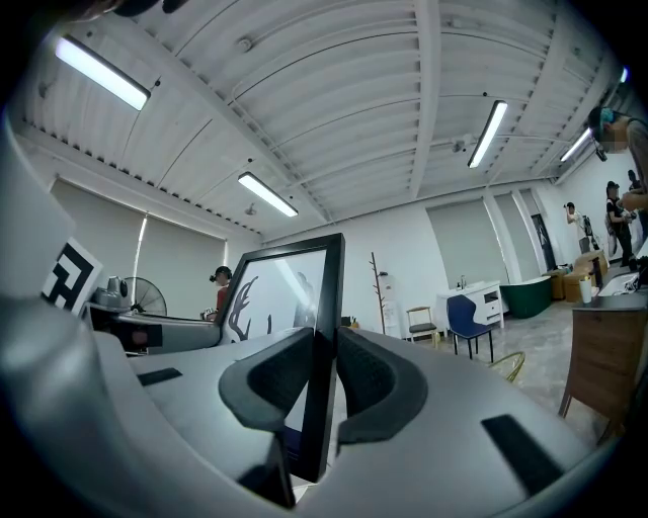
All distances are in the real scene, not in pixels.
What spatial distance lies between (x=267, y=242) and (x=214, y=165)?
8.277 feet

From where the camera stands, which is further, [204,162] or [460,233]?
[460,233]

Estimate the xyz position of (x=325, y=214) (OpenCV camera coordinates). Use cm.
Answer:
(-3.3, -78.4, 315.7)

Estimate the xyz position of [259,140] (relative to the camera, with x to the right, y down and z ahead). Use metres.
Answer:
(-0.746, -1.244, 1.394)

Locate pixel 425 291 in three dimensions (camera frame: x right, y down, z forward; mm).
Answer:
(1732, 698, 2378)

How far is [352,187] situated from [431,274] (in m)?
2.075

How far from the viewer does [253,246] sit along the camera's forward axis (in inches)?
145.38

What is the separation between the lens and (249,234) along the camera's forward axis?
11.445ft

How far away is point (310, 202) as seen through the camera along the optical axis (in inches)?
101.37

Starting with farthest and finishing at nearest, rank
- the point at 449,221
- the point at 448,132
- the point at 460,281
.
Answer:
the point at 449,221
the point at 460,281
the point at 448,132

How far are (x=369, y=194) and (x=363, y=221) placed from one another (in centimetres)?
56.9

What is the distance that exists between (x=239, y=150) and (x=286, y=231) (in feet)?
7.517

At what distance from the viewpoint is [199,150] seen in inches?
51.03

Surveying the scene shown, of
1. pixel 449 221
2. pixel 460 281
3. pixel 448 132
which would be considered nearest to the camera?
pixel 448 132

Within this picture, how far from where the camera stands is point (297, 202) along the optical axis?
2756mm

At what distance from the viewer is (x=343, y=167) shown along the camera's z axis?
193.8cm

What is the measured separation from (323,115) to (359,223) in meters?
2.151

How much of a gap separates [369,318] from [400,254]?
1.329 meters

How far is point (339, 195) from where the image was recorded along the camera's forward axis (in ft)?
8.844

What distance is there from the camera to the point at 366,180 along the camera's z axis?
235.3 cm

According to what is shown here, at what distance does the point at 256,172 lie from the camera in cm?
188.5

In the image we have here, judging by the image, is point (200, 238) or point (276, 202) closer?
point (276, 202)
